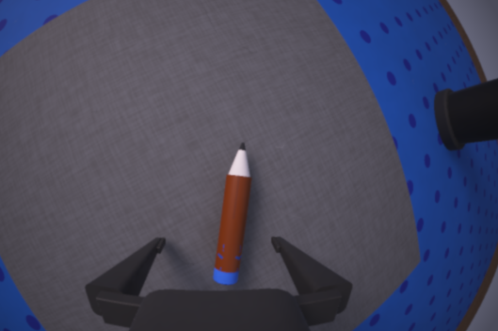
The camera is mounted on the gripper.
1. Is the spot at pixel 198,118 less than 45 millimeters away from the gripper tips or not?
no
2. Which way should the end effector shift to line up with the spot at pixel 95,32, left or right?
left
3. Relative to my fingertips, how far to the side is the marker? Measure in mm.
right 9
4. What's the left-right separation from the fingertips to the spot at pixel 335,4? Measure in mm.
right 130
5. In the tool frame, what's the up-or-down component of the offset to the marker from the tool axis? Measure in mm.
up 16
6. What forward distance along the approach axis separates the fingertips from the spot at pixel 335,4? Measure in mm. Just the number.
67
